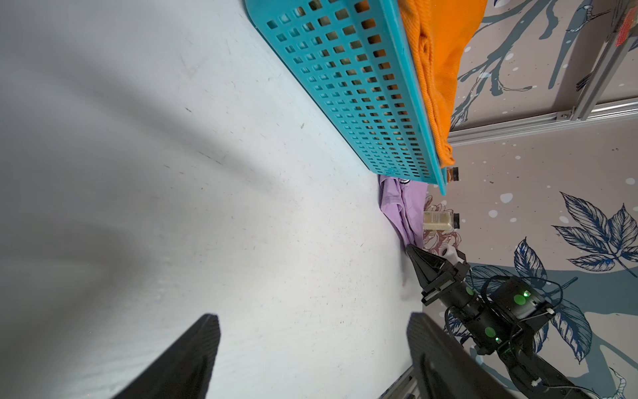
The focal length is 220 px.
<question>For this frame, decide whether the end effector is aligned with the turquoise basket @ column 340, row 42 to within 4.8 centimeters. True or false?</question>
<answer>False.</answer>
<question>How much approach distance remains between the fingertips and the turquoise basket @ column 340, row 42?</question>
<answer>Around 117 millimeters.</answer>
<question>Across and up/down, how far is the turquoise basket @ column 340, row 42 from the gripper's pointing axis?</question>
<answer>Right: 16 millimeters, then up: 107 millimeters.</answer>
